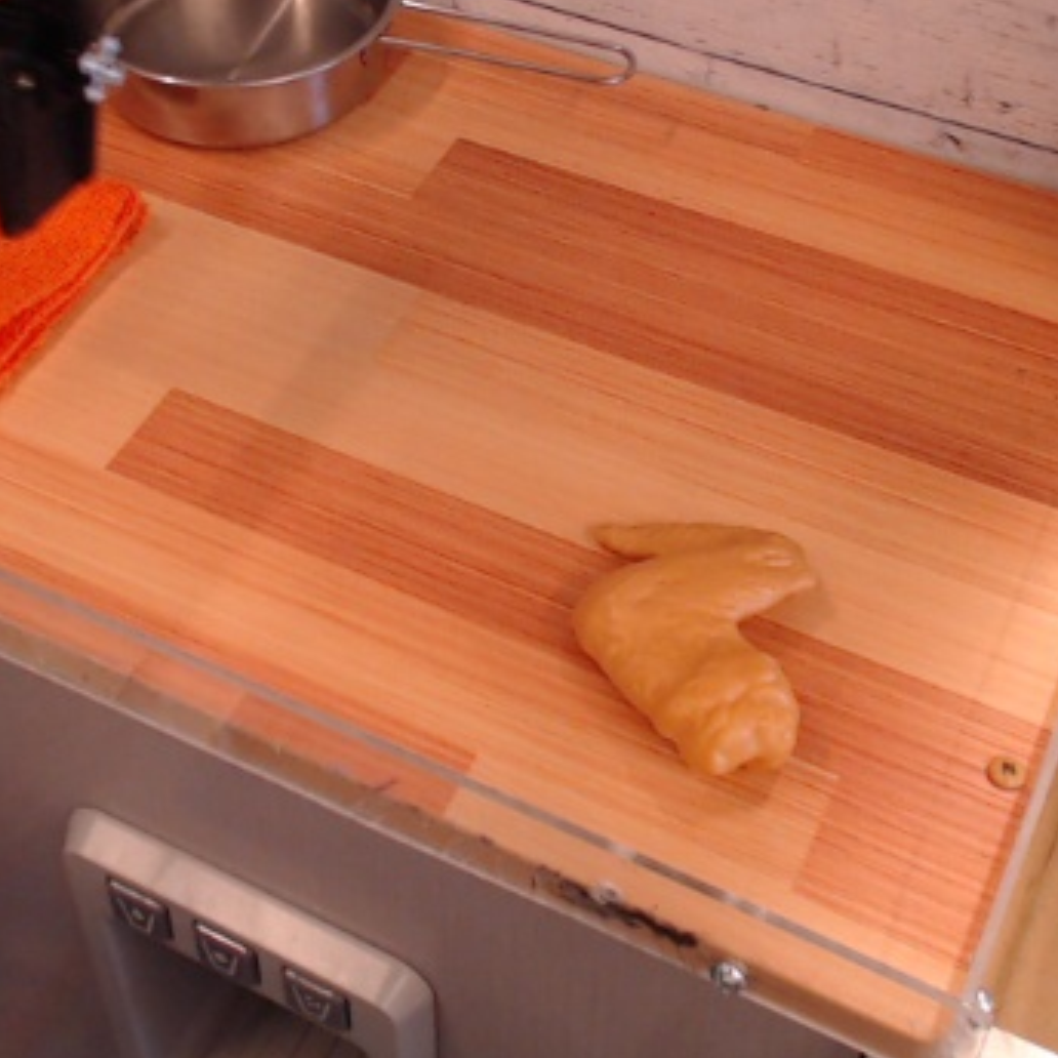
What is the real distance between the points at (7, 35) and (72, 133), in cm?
4.0
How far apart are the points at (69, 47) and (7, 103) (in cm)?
1.6
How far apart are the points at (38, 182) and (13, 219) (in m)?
0.011
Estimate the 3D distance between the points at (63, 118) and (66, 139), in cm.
0.5
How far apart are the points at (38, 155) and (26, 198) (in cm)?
1.2
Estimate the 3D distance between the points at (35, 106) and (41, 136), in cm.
2.0
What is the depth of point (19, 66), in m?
0.361
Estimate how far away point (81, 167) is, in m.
0.400
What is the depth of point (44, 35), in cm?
36.5
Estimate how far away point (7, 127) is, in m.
0.366
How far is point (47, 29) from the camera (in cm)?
36.1
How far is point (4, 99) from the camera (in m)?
0.362
